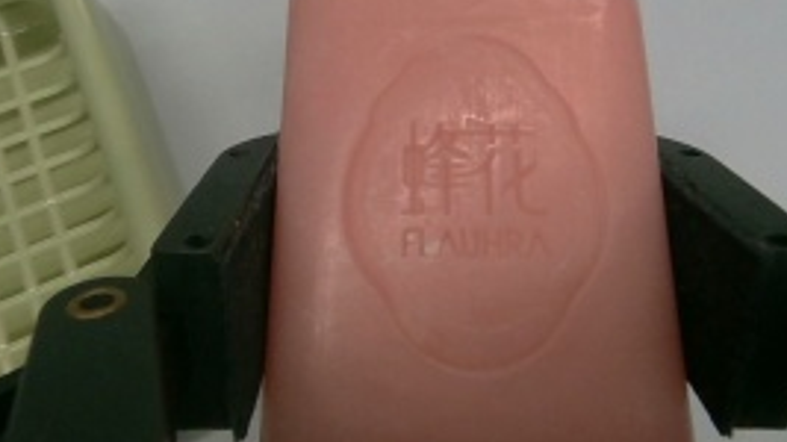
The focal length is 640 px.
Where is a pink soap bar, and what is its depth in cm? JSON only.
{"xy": [478, 366], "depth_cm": 7.4}
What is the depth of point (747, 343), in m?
0.07
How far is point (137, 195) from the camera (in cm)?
13.3
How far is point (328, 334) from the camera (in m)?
0.07
